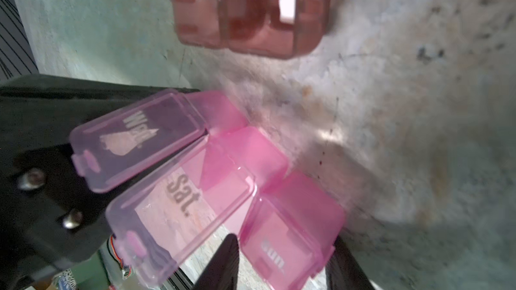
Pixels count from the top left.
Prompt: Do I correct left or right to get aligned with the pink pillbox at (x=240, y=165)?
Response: Pretty sure it's left.

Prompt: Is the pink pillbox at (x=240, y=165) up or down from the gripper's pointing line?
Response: The gripper should go up.

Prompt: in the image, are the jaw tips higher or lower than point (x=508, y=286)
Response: In the image, the jaw tips appear higher than point (x=508, y=286).

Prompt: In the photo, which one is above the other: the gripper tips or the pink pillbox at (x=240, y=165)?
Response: In the photo, the pink pillbox at (x=240, y=165) is above the gripper tips.

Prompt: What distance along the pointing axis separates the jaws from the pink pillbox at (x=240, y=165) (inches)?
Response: Still 0.4 inches.

